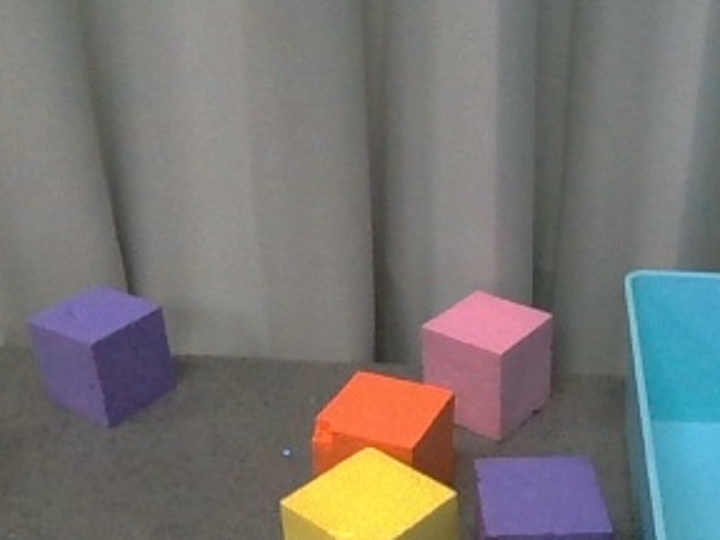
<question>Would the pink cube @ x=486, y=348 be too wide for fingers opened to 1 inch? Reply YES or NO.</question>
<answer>YES</answer>
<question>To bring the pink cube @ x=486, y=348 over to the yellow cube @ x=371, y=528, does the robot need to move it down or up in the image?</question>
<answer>down</answer>
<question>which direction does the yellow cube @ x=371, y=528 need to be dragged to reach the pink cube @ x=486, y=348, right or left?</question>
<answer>right</answer>
